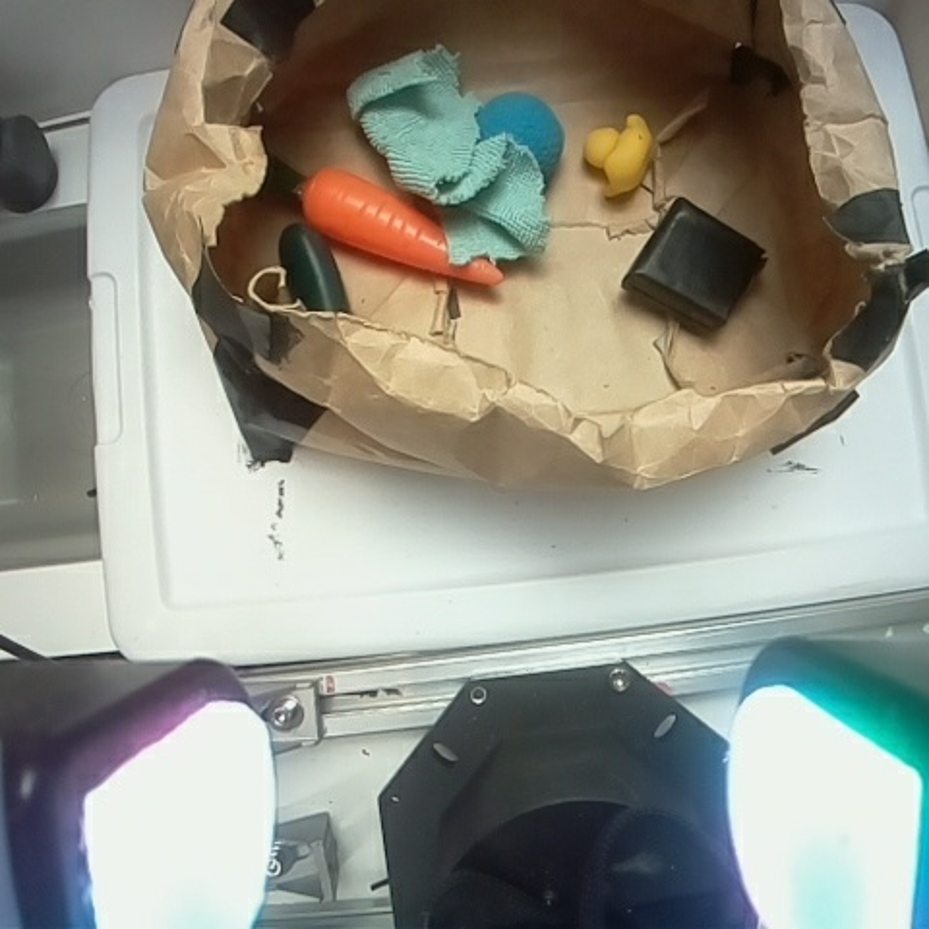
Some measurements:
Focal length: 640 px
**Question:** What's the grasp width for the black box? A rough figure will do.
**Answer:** Looks like 2 in.

